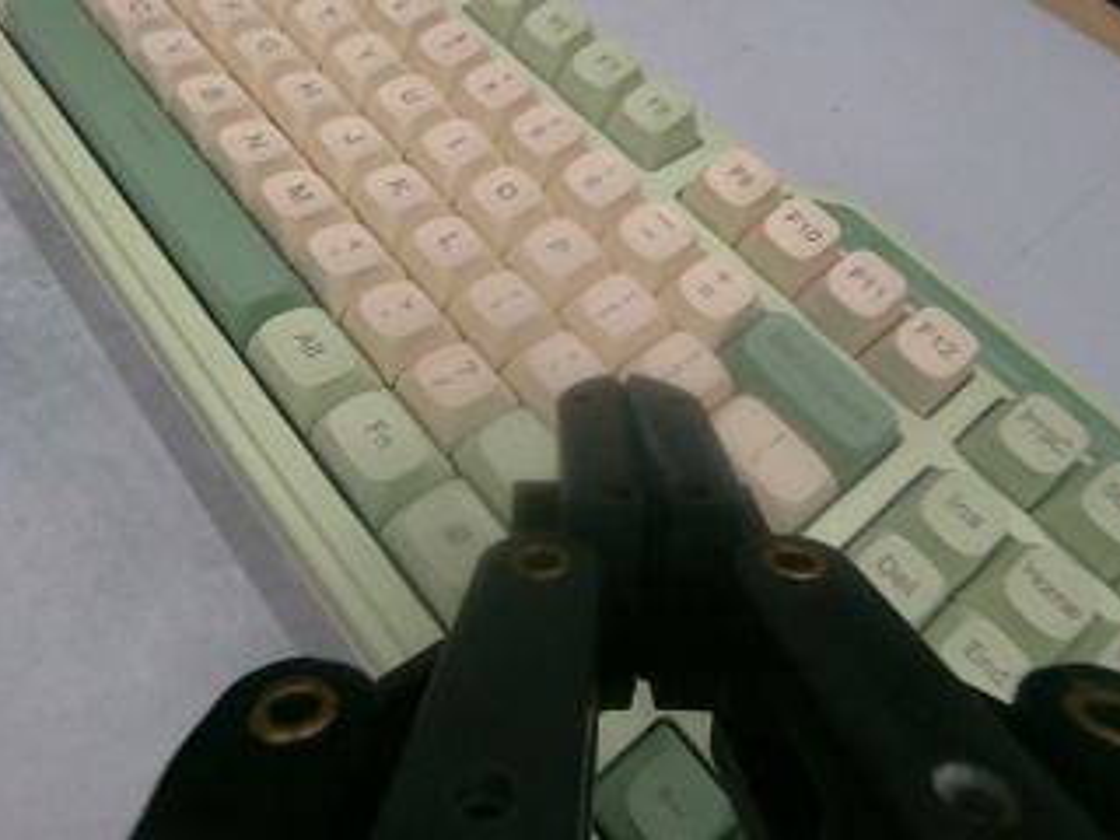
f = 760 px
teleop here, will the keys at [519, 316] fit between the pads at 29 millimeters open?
yep

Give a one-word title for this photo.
Keyboard

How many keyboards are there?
There is one keyboard.

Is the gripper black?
Yes, it's black.

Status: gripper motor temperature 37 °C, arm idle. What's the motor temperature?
The motor temperature is 37 °C.

